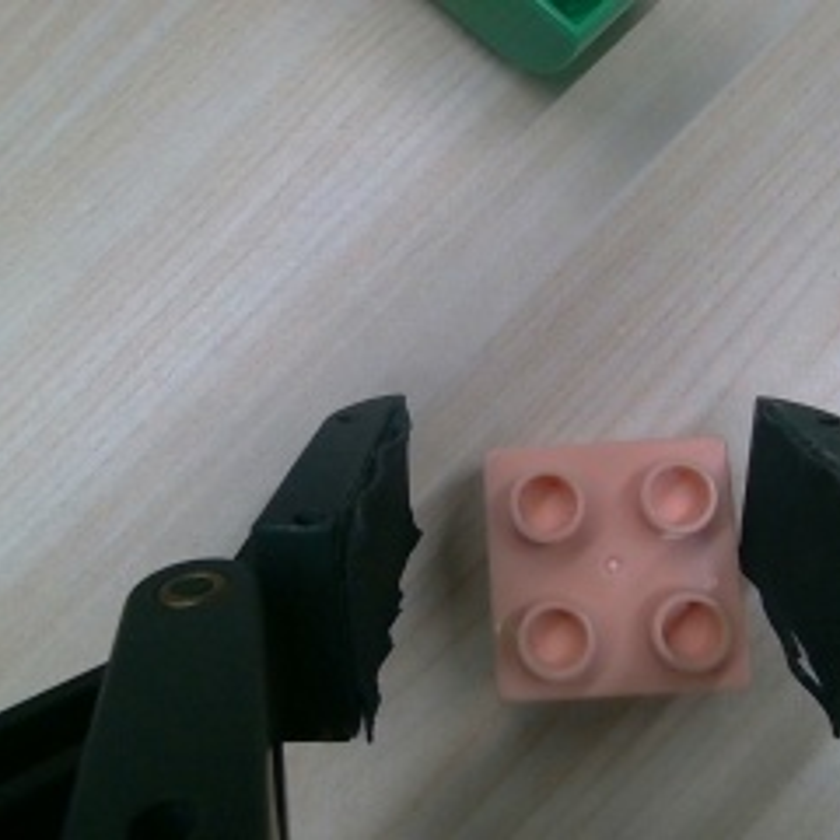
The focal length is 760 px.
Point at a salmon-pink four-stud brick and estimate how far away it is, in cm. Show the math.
Location: (614, 575)
Opposite edges: (608, 446), (623, 695)
Size in pixels = √((623 - 608)² + (695 - 446)²) = 249 px
True size ≈ 2.9 cm
Depth = focal length · true size / size in pixels = 760 · 2.9 / 249 = 8.9 cm
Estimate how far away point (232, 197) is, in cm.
12.7
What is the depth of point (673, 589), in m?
0.092
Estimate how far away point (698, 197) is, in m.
0.125
